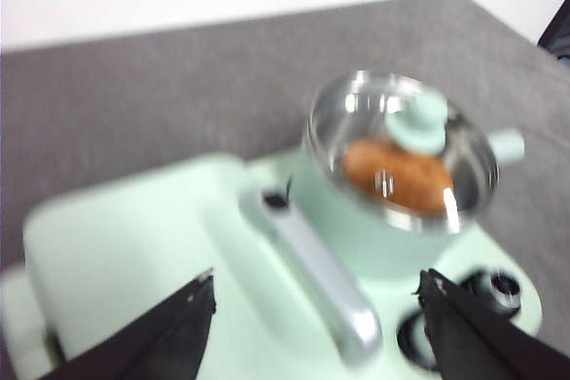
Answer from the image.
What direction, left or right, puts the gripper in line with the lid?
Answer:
Right
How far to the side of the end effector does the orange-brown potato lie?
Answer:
Right by 0.076 m
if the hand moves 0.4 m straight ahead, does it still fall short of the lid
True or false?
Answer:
False
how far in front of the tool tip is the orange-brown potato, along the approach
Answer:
0.200 m
